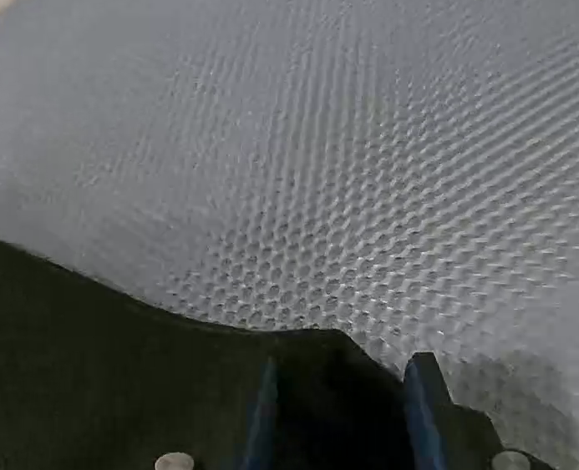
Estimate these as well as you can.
What is the depth value of the black pants at x=48, y=379? Round it.
=> 7 inches
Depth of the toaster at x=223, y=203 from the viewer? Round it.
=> toaster not found
Estimate how far the spot at pixel x=58, y=110 lies from the spot at pixel x=487, y=27 in the physical scene. Round it.
=> 9 inches
